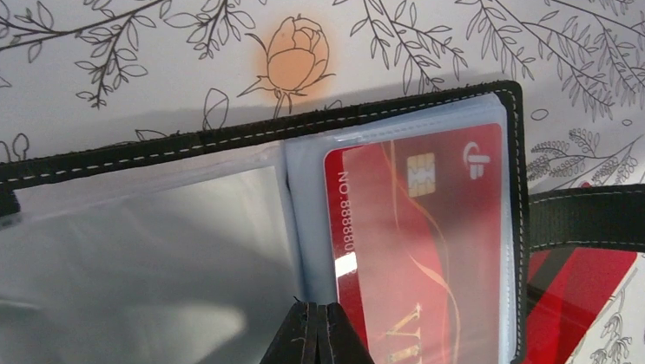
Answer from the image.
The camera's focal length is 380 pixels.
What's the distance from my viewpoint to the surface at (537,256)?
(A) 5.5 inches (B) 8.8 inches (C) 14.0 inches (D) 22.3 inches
(A) 5.5 inches
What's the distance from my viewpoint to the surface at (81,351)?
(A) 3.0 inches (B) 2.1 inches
(A) 3.0 inches
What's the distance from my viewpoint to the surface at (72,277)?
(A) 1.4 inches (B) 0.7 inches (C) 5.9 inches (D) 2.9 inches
(D) 2.9 inches
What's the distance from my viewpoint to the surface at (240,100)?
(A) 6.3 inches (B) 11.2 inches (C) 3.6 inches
(C) 3.6 inches
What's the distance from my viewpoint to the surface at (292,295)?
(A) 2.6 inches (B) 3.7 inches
(B) 3.7 inches
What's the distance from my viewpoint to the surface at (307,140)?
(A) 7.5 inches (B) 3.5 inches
(B) 3.5 inches
